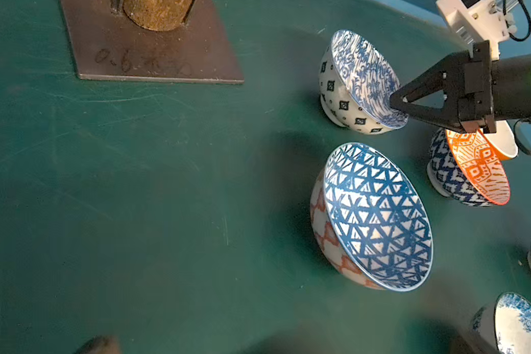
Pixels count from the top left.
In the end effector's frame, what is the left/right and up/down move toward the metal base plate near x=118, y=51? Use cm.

Left 12.9 cm, up 2.7 cm

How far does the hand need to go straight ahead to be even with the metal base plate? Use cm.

19.9 cm

